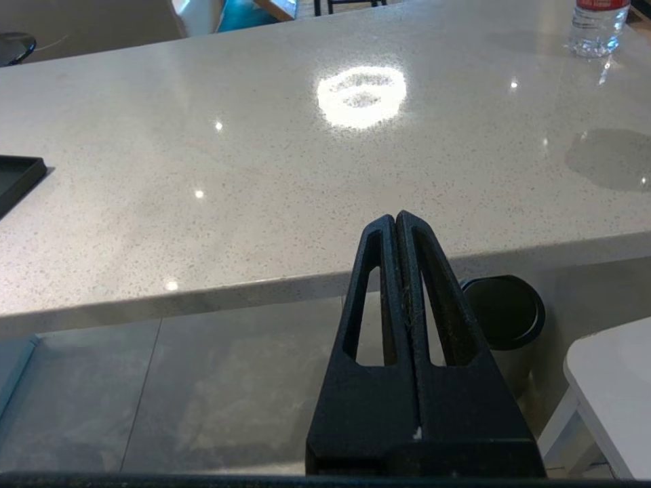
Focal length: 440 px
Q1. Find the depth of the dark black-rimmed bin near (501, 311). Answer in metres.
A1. 0.89

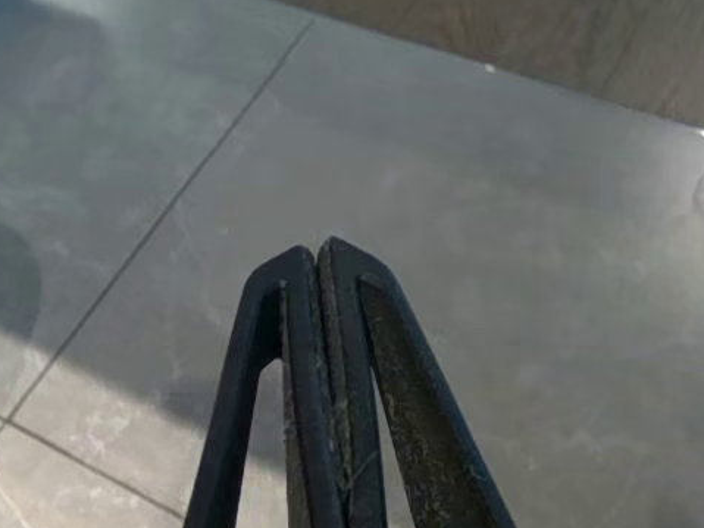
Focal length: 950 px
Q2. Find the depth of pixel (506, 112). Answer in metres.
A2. 0.99

